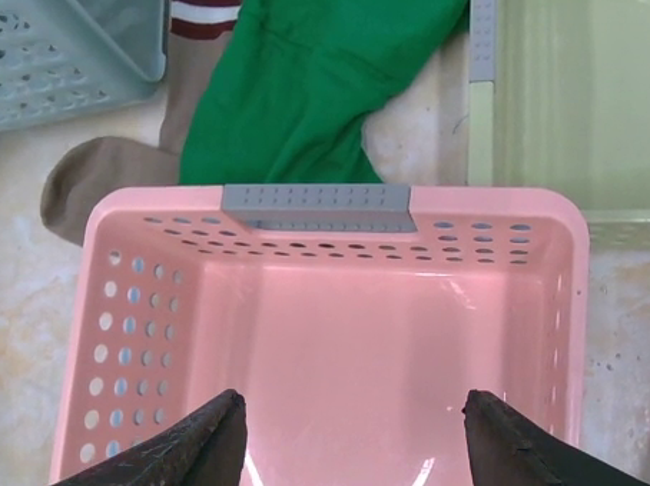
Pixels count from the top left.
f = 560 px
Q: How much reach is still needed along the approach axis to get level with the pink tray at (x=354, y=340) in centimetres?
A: 10.5 centimeters
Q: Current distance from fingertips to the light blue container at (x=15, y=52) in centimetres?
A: 27.9 centimeters
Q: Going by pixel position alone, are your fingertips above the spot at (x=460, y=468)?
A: yes
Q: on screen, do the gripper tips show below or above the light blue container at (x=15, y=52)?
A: below
